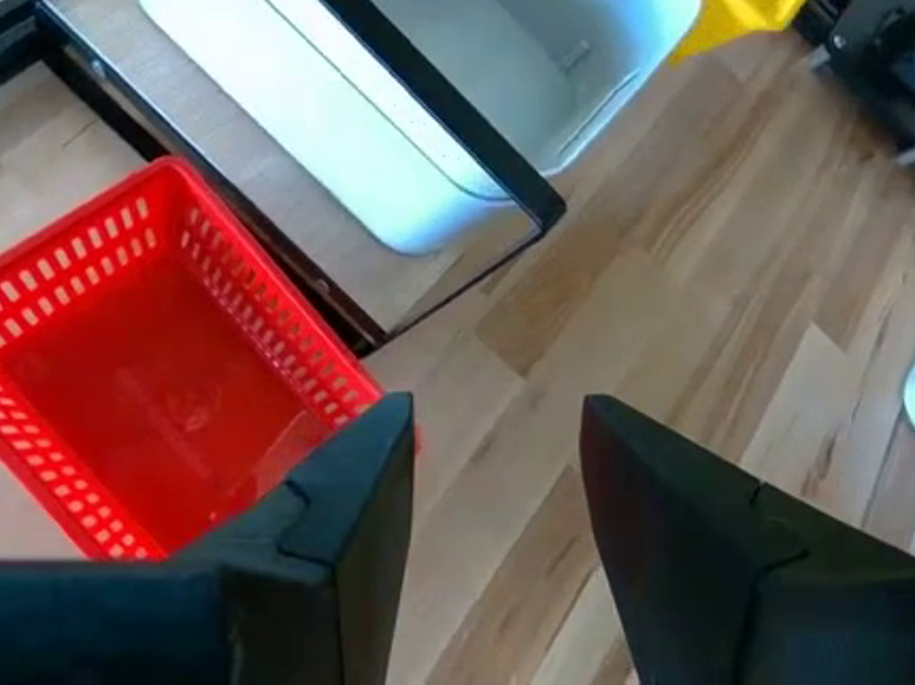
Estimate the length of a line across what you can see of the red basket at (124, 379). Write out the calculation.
Actual span ≈ 11.3 cm
Opposite edges: (7, 468), (264, 252)
Span in the image = √((264 - 7)² + (468 - 252)²) = 336 px
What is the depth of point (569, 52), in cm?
31.9
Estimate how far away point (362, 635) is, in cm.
6.8
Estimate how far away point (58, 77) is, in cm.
31.3
